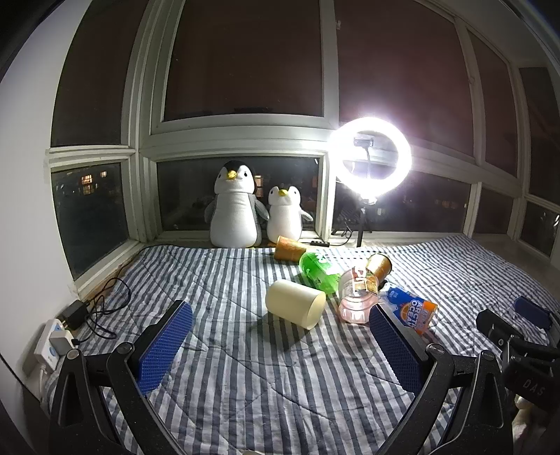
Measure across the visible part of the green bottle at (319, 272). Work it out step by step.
Actual size ≈ 6.9 cm
Edges: (312, 282), (329, 260)
Size in pixels = √((329 - 312)² + (282 - 260)²) = 28 px
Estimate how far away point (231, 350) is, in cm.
32.4
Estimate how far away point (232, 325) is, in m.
0.382
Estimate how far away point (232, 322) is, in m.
0.388
